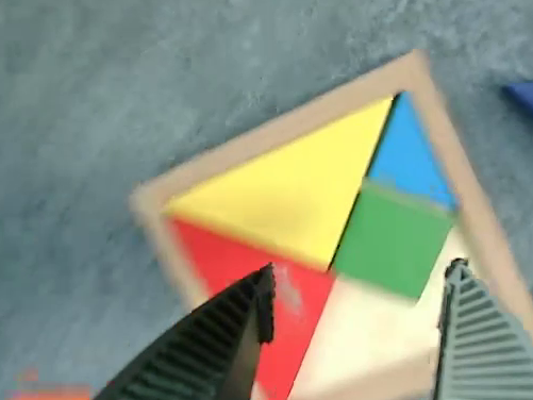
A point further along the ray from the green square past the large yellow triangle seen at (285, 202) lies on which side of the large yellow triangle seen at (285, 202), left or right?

left

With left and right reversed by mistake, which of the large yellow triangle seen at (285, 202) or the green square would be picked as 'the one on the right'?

the large yellow triangle

